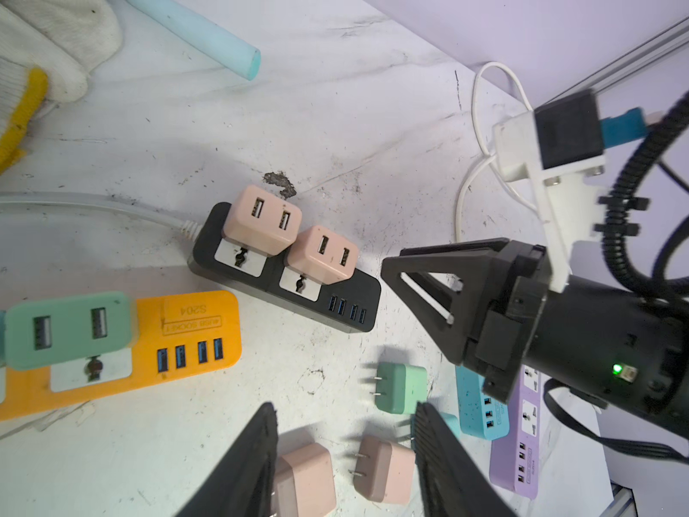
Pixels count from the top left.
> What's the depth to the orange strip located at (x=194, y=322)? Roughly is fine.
193 mm
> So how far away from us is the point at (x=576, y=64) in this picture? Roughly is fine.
562 mm
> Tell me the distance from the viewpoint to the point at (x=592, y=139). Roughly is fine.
130 mm
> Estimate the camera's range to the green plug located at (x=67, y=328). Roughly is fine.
127 mm
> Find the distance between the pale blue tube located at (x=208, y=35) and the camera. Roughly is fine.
242 mm
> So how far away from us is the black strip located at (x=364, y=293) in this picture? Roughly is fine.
265 mm
